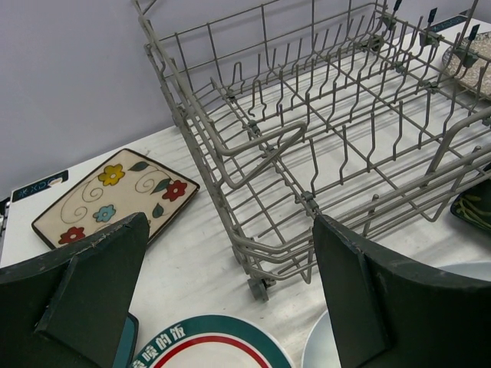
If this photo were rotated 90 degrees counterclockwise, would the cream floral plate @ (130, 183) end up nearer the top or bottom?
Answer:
bottom
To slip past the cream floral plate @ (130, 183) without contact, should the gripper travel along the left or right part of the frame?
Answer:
right
